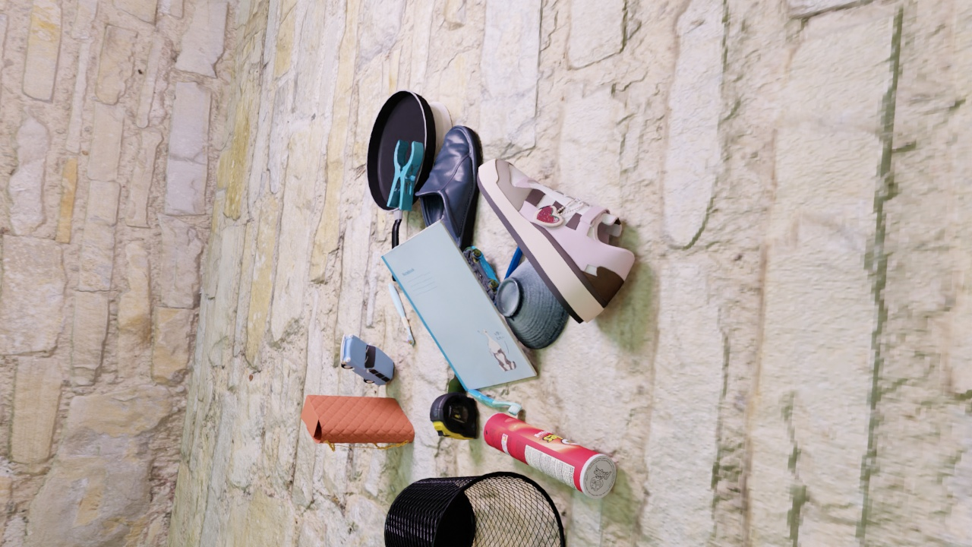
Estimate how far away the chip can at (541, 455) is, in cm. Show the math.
Edges: (486, 420), (613, 484)
Actual size across the view: about 18.4 cm
Apparent size = sqrt((613 - 486)^2 + (484 - 420)^2) = 142 px
Focal length: about 700 px
Distance from the camera = focal length * actual size / apparent size = 700 * 18.4 / 142 = 90.7 cm
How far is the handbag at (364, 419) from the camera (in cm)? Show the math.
Edges: (302, 420), (412, 424)
Actual size across the view: about 19.3 cm
Apparent size = sqrt((412 - 302)^2 + (424 - 420)^2) = 110 px
Distance from the camera = focal length * actual size / apparent size = 700 * 19.3 / 110 = 122.8 cm
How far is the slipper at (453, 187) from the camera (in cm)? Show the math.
Edges: (473, 130), (458, 246)
Actual size across the view: about 19.6 cm
Apparent size = sqrt((473 - 458)^2 + (246 - 130)^2) = 117 px
Distance from the camera = focal length * actual size / apparent size = 700 * 19.6 / 117 = 117.3 cm
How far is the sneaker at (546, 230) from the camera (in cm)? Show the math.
Edges: (488, 161), (601, 311)
Actual size across the view: about 24.5 cm
Apparent size = sqrt((601 - 488)^2 + (311 - 161)^2) = 188 px
Distance from the camera = focal length * actual size / apparent size = 700 * 24.5 / 188 = 91.2 cm
